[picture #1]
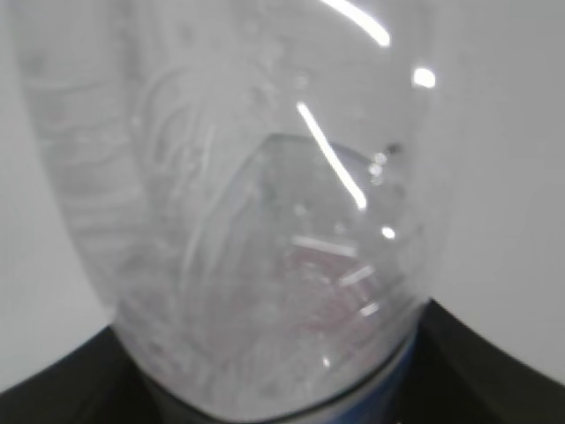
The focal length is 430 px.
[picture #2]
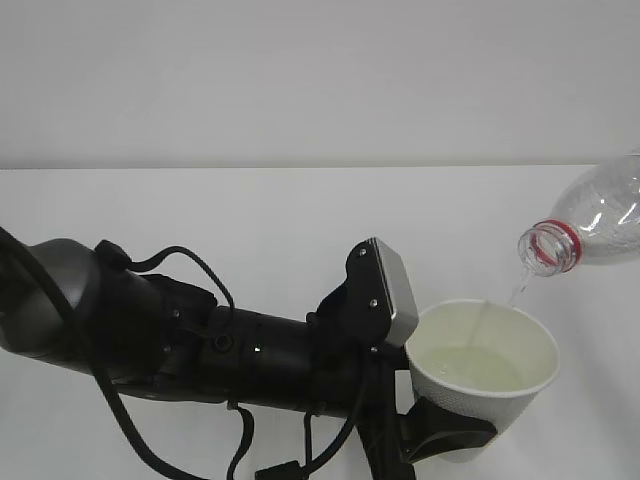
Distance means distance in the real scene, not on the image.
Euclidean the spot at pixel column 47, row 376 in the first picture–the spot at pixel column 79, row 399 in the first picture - 1.2cm
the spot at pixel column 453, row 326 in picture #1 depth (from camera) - 8.9cm
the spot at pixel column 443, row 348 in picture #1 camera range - 8.0cm
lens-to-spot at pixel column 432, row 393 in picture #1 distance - 8.2cm
